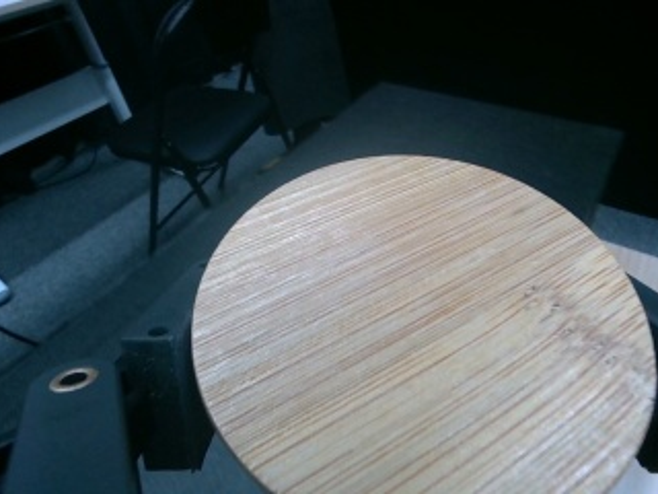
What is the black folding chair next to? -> It is next to a white table or shelf unit at the left.
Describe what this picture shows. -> A round, light-brown wooden disc or lid fills the foreground between dark gripper parts, with a black folding chair and a white table or shelf in a dim room behind it.
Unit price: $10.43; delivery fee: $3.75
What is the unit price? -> $10.43
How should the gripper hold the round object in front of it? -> Grip it evenly on opposite sides of its rim and keep it steady so it doesn't slip.
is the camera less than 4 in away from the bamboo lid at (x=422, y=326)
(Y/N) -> Y
